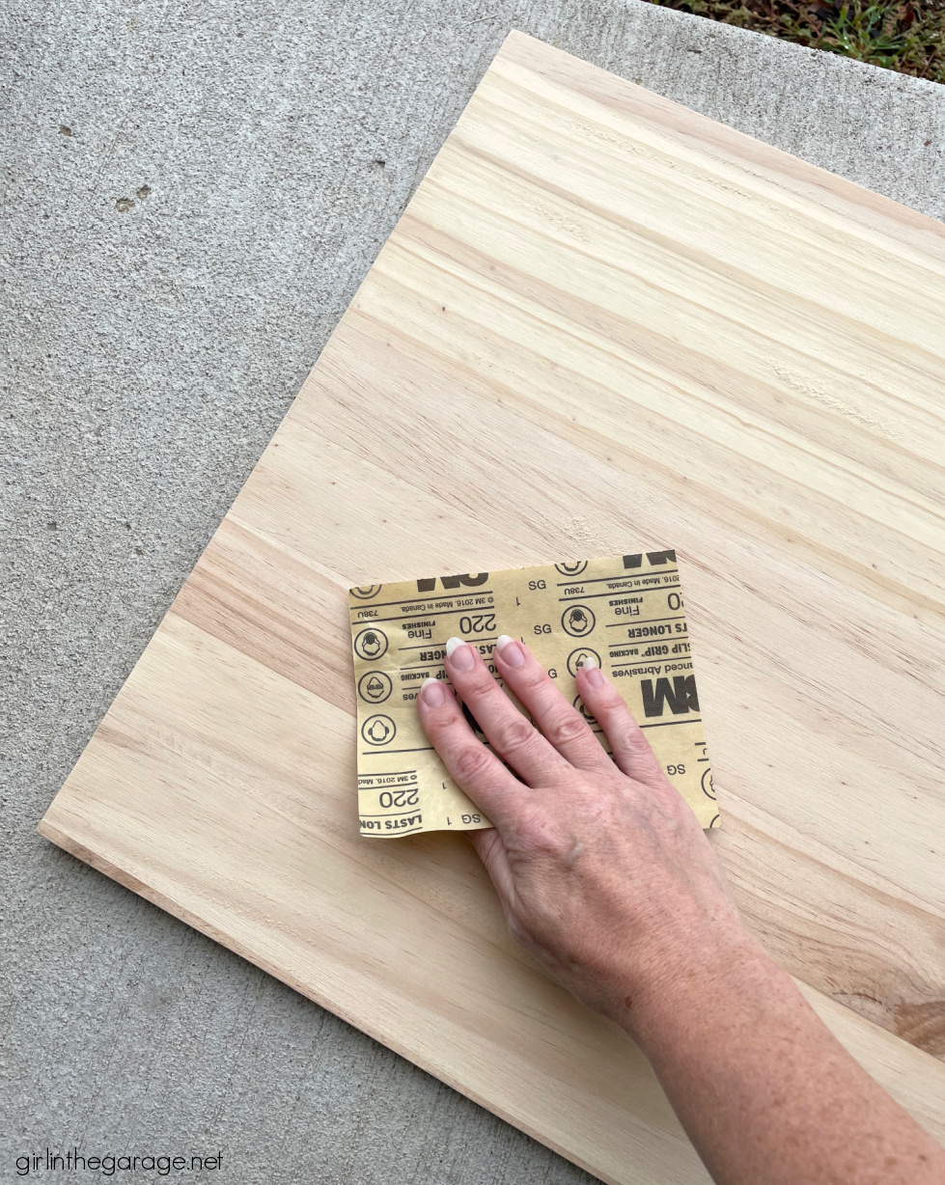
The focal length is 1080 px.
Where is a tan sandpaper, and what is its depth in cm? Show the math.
Position in the image: (555, 635)
Endpoints: (359, 706), (686, 635)
Apparent size = sqrt((686 - 359)^2 + (706 - 635)^2) = 335 px
True size ≈ 14.0 cm
Distance = focal length * true size / apparent size = 1080 * 14.0 / 335 = 45.1 cm
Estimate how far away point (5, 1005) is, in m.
0.490
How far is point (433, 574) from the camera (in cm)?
45.6
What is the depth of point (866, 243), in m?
0.484
